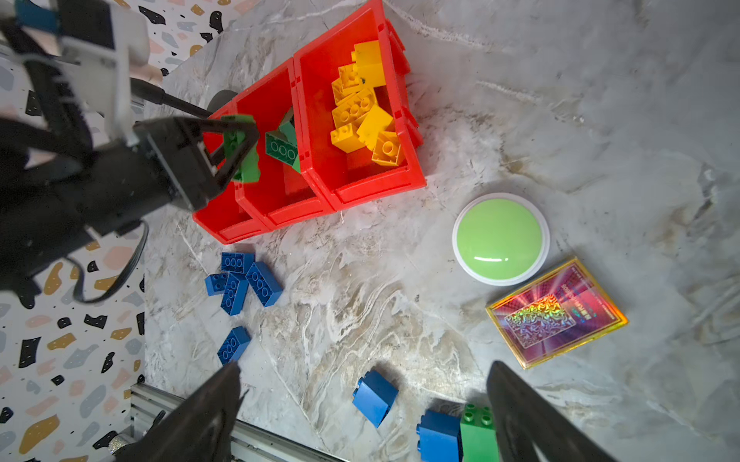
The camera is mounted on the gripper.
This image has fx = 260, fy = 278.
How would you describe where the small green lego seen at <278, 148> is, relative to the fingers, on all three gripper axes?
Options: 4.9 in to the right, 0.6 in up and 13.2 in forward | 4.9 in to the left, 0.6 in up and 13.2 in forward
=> 4.9 in to the left, 0.6 in up and 13.2 in forward
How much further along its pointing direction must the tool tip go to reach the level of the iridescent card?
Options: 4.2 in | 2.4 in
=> 4.2 in
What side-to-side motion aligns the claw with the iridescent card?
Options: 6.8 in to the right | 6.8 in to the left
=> 6.8 in to the right
